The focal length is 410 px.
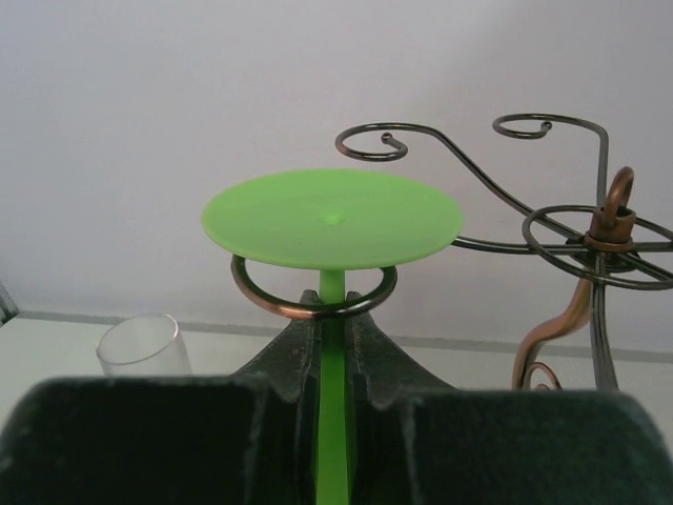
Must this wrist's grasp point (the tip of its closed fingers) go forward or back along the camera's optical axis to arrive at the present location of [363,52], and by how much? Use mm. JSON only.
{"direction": "forward", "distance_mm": 267}

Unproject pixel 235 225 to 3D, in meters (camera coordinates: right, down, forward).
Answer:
(-0.027, -0.007, 0.107)

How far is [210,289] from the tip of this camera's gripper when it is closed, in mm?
499

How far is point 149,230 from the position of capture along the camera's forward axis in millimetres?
571

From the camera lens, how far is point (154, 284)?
0.622m

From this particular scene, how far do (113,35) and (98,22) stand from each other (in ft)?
0.058

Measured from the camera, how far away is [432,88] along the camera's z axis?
1.394 ft

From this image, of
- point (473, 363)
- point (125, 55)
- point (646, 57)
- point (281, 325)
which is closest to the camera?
point (646, 57)

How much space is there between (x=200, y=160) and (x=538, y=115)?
38.1 cm

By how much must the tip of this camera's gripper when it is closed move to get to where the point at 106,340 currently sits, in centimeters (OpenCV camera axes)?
(-15.9, 4.4, 13.1)

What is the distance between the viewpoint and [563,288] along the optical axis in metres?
0.520

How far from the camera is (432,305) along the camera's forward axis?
56.6cm

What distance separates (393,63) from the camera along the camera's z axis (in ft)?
1.371

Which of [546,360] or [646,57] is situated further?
[546,360]

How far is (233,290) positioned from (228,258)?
5.7 cm

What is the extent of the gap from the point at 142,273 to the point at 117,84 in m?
0.269

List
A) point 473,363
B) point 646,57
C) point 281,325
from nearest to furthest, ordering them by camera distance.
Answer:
point 646,57 < point 473,363 < point 281,325

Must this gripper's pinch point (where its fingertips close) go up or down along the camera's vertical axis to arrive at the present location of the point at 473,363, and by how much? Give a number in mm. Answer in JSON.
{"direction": "down", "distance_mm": 128}

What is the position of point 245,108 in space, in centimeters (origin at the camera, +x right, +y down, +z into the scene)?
(-10.7, -16.2, 46.4)

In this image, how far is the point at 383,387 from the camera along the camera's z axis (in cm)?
7.0

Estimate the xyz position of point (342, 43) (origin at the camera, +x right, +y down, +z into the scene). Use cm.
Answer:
(0.2, -21.2, 41.5)

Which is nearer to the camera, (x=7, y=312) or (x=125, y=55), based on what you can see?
(x=125, y=55)

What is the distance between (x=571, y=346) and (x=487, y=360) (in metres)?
0.125

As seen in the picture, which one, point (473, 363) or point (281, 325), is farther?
point (281, 325)

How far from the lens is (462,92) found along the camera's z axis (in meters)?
0.422

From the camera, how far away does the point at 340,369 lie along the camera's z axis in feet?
0.374

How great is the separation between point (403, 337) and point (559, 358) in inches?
8.13
